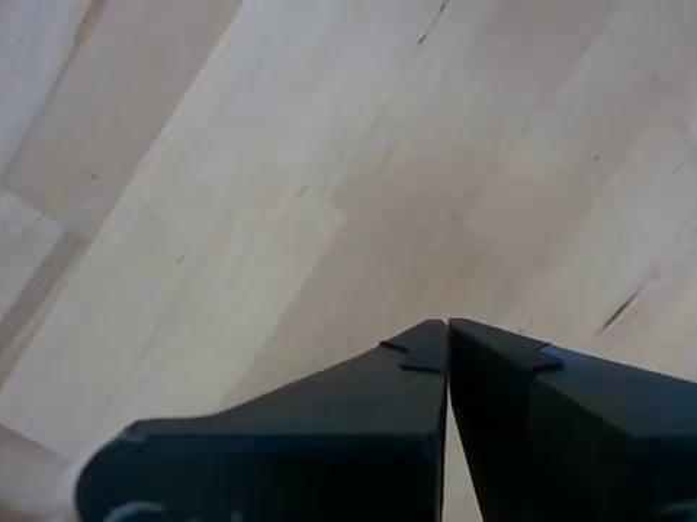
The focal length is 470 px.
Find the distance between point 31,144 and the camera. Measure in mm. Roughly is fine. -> 225 millimeters
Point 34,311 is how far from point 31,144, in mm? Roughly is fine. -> 77 millimeters
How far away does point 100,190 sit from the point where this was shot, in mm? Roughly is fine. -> 228 millimeters
